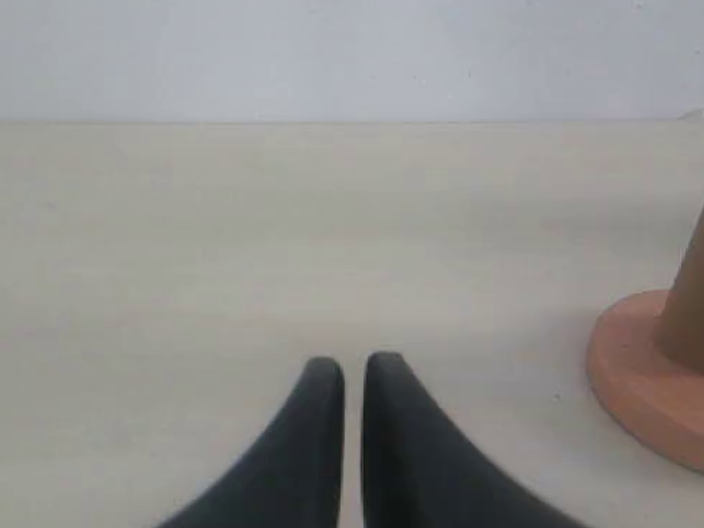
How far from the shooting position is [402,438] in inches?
3.45

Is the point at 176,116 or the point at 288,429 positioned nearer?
the point at 288,429

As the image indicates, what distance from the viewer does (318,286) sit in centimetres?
44.0

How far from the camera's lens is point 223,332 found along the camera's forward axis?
401 millimetres

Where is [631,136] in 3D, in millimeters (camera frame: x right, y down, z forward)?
(255, -116, 644)

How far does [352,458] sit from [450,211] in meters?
0.243

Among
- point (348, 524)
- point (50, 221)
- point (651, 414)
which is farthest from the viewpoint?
point (50, 221)

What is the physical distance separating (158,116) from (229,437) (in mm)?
400

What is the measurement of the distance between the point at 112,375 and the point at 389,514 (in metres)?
0.316

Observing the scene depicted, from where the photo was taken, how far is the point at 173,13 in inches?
23.46

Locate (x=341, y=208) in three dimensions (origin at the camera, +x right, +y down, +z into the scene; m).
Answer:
(-0.008, -0.042, 0.522)

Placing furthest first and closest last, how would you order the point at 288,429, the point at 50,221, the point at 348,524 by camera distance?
the point at 50,221
the point at 348,524
the point at 288,429

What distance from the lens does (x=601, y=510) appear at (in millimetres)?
307

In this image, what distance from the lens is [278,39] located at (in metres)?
0.613

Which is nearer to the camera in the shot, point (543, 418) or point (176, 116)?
point (543, 418)

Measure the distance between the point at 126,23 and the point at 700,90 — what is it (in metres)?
0.524

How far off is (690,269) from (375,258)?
193 mm

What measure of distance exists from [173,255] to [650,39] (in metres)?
0.463

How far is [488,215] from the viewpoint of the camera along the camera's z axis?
0.519 meters

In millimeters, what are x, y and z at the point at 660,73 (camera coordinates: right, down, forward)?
(285, -176, 652)

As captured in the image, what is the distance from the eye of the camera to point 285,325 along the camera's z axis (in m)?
0.407

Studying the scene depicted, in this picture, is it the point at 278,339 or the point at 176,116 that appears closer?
the point at 278,339

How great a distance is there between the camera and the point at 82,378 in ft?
1.211
